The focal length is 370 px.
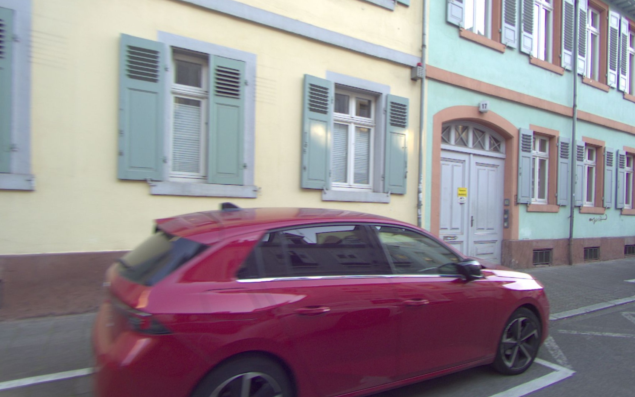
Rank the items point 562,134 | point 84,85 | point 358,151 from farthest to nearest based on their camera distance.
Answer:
point 562,134 → point 358,151 → point 84,85

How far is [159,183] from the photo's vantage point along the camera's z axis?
5032 millimetres

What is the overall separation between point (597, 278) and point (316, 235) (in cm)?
825

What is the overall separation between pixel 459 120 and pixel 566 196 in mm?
4495

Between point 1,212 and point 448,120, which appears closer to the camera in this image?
point 1,212

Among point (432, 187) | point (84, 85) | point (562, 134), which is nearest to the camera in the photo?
point (84, 85)

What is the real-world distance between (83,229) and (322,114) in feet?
12.4

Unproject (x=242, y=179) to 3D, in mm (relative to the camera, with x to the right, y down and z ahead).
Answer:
(-1130, -270, 5626)

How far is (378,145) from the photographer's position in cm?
692

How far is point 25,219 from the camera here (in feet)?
14.3

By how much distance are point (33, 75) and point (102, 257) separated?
218cm

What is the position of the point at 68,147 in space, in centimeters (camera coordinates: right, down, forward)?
(-302, -59, 459)

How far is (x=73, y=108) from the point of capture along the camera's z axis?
458 centimetres

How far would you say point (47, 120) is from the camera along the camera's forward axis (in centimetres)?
446

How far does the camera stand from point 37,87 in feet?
14.5

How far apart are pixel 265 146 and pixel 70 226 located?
2.74m

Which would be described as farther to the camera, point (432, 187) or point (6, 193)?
point (432, 187)

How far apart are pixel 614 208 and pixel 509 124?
5.92 m

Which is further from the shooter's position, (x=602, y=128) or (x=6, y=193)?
(x=602, y=128)

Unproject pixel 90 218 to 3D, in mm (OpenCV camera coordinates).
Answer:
(-2813, 237, 4664)

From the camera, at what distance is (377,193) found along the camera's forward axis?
22.5 ft

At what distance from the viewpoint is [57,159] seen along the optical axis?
451cm

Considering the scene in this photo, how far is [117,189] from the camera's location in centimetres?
481
